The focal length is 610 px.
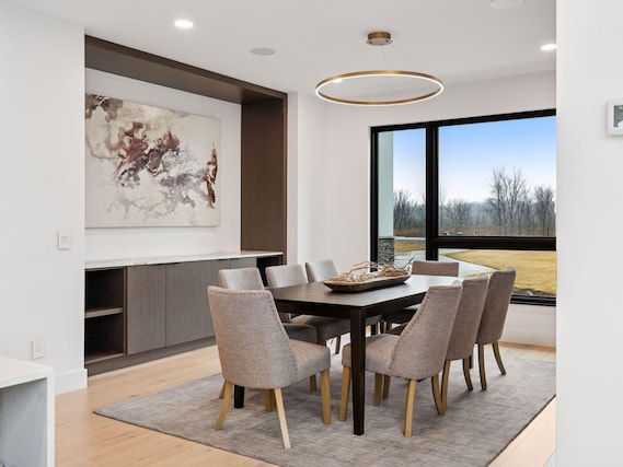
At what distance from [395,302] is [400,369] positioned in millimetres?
474

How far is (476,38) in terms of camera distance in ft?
15.5

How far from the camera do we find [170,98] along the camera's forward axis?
5991 mm

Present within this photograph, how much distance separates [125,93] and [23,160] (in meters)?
1.67

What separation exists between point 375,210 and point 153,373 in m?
3.18

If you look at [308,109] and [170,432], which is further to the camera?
[308,109]

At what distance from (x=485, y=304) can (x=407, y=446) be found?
139 centimetres

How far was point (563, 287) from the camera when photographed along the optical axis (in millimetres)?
1905

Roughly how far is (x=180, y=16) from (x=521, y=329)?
165 inches

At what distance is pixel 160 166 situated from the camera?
5804 millimetres

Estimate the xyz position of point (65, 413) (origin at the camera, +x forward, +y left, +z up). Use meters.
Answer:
(3.78, 1.51, -1.11)

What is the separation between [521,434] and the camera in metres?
3.38

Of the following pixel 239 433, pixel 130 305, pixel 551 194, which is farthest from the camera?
pixel 551 194

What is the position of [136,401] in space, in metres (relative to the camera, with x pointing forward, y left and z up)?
(3.97, 1.13, -1.09)

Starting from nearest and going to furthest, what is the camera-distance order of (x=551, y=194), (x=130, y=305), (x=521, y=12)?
(x=521, y=12)
(x=130, y=305)
(x=551, y=194)

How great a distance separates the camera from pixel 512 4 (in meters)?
3.96

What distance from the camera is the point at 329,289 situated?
414cm

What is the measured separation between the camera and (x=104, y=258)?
17.6ft

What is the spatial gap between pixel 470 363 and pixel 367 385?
86 centimetres

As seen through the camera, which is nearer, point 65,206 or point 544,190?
point 65,206

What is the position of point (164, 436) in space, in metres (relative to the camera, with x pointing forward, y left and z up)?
(3.35, 0.80, -1.11)

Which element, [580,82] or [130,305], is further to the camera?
[130,305]

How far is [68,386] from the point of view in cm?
433
